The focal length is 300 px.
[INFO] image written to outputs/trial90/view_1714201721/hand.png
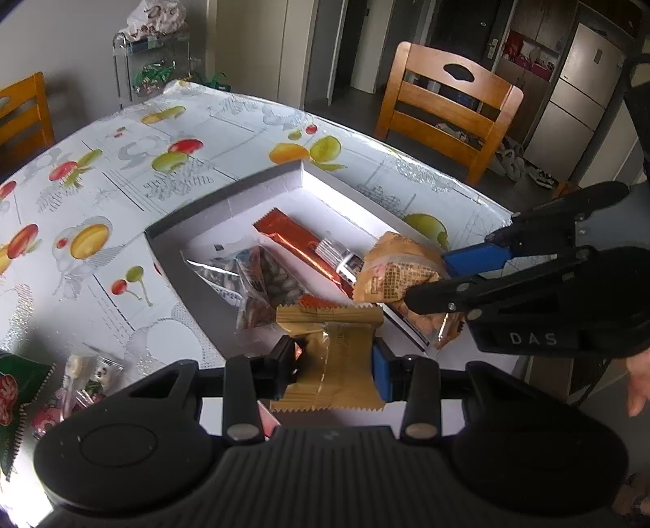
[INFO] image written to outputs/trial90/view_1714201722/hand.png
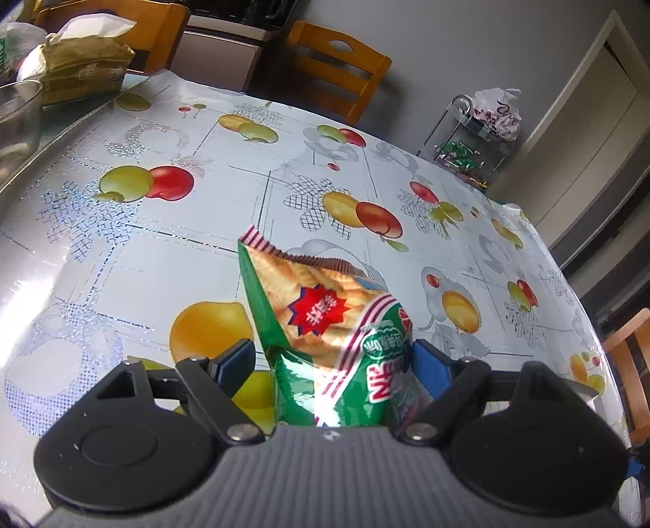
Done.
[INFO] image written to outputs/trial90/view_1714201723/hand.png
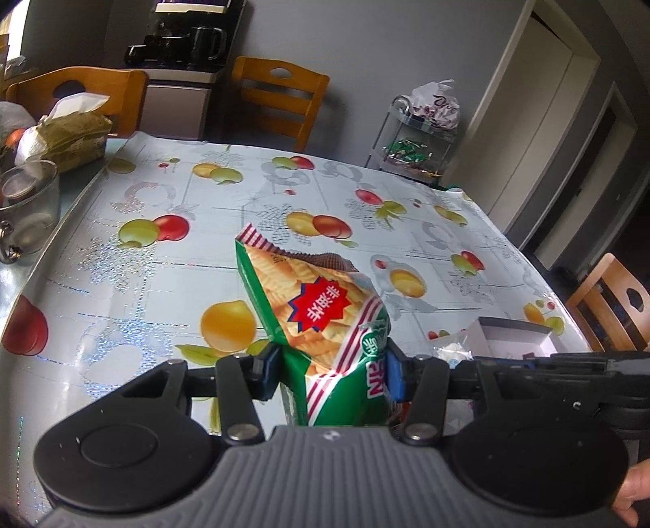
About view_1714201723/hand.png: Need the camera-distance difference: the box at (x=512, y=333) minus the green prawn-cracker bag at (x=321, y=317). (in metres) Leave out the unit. 0.246
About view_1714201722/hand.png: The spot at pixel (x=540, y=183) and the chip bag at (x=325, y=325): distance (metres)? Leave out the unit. 2.388
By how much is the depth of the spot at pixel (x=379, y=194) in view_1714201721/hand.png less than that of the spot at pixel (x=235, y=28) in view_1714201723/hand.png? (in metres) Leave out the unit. 0.565
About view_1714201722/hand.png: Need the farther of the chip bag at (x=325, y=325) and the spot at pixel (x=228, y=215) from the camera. spot at pixel (x=228, y=215)
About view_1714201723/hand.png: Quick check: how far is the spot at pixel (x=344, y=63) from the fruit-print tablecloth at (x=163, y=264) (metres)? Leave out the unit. 1.336
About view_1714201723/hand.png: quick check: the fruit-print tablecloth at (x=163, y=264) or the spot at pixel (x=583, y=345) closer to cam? fruit-print tablecloth at (x=163, y=264)
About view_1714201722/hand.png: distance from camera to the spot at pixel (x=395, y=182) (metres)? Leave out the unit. 0.427
